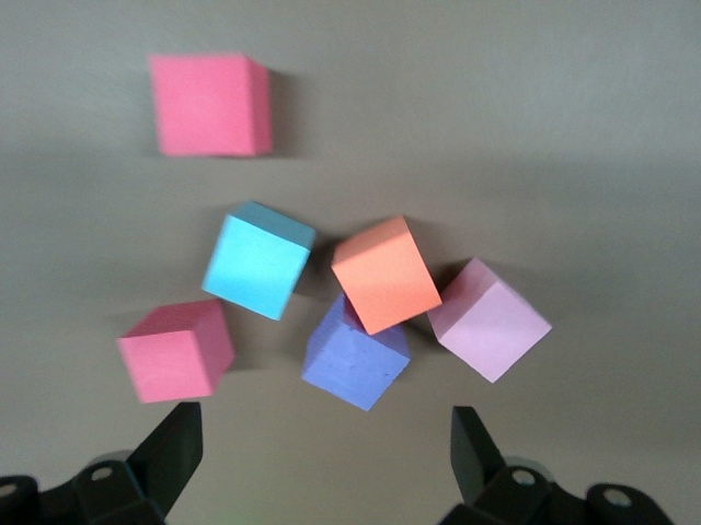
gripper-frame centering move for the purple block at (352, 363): right by 0.009 metres, down by 0.025 metres
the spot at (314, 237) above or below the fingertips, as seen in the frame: above
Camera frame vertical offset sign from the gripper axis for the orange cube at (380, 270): up
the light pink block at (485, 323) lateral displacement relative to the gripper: right by 0.106 metres
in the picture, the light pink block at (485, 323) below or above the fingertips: above
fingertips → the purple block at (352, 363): 0.159 metres
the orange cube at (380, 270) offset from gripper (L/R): right by 0.029 metres
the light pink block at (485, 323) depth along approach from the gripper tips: 0.147 metres
